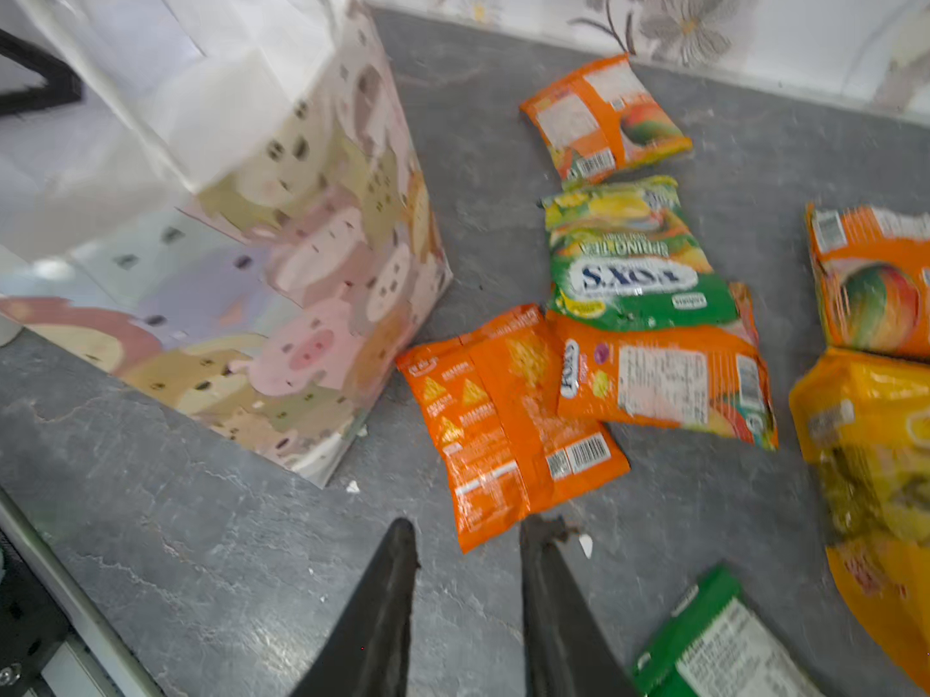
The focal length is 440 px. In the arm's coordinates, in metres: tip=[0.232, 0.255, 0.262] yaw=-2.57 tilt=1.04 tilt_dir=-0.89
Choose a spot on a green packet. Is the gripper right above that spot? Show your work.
Green packet: at (635, 275)
Where the gripper would land: (527, 575)
Gap right in the image ≈ 0.103 m
Gap up in the image ≈ 0.188 m
Image right, in the arm's axes = (cos(yaw), sin(yaw)) = (cos(-2.57), sin(-2.57)) = (-0.841, -0.541)
Image up, in the arm's axes = (-sin(yaw), cos(yaw)) = (0.541, -0.841)
Move = gap right × image right + gap up × image up = 0.103 × (-0.841, -0.541) + 0.188 × (0.541, -0.841) = (0.015, -0.214) m
Goal = tip + move = (0.232, 0.255) + (0.015, -0.214) = (0.247, 0.041) m
Distance to move = √(0.015² + (-0.214)²) = 0.215 m
Lined up (within 0.02 m)? 0.215 ≥ 0.02, so no
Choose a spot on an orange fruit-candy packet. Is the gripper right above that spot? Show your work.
Orange fruit-candy packet: at (600, 120)
Where the gripper would land: (527, 575)
Gap right in the image ≈ 0.107 m
Gap up in the image ≈ 0.370 m
Image right, in the arm's axes = (cos(yaw), sin(yaw)) = (cos(-2.57), sin(-2.57)) = (-0.841, -0.541)
Image up, in the arm's axes = (-sin(yaw), cos(yaw)) = (0.541, -0.841)
Move = gap right × image right + gap up × image up = 0.107 × (-0.841, -0.541) + 0.370 × (0.541, -0.841) = (0.110, -0.369) m
Goal = tip + move = (0.232, 0.255) + (0.110, -0.369) = (0.342, -0.114) m
Distance to move = √(0.110² + (-0.369)²) = 0.385 m
Lined up (within 0.02 m)? 0.385 ≥ 0.02, so no
